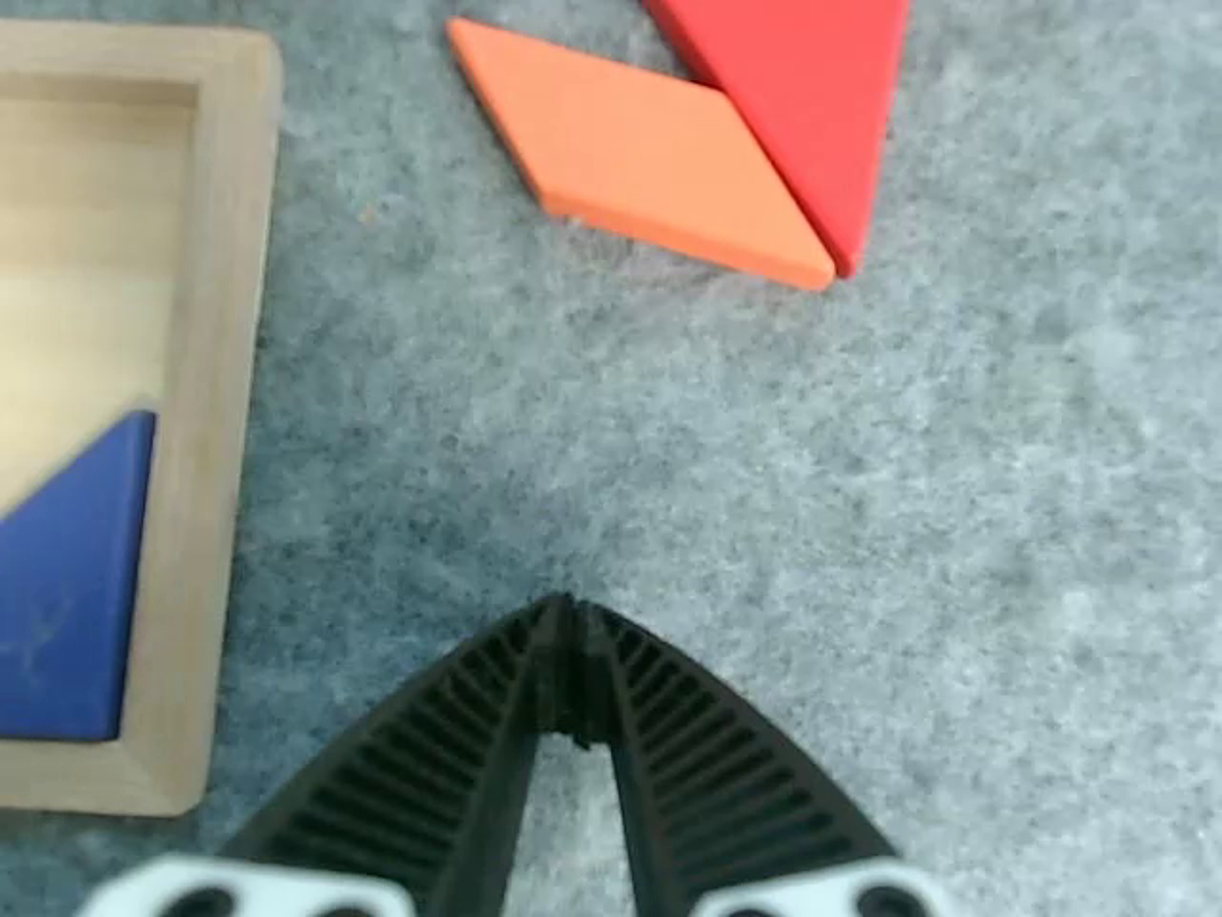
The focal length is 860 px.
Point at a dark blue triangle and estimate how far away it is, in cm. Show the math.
Pixel: (67, 595)
Edge pixels: (47, 741), (80, 454)
Apparent size = √((80 - 47)² + (741 - 454)²) = 289 px
Real size ≈ 4.1 cm
Depth = focal length · real size / apparent size = 860 · 4.1 / 289 = 12.2 cm
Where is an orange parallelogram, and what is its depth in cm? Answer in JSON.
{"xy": [650, 172], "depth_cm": 13.7}
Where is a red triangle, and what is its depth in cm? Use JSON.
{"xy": [802, 79], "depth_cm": 14.1}
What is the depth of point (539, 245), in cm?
14.4
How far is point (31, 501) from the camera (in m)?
0.126
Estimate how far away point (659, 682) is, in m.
0.107
